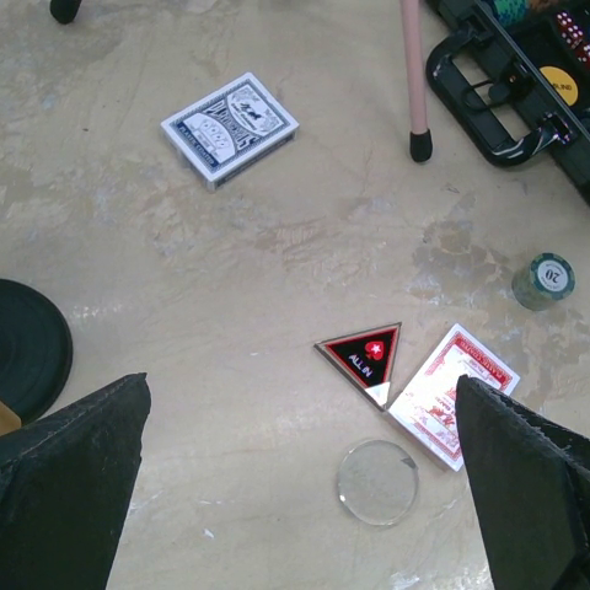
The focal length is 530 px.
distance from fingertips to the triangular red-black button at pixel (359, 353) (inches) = 9.9
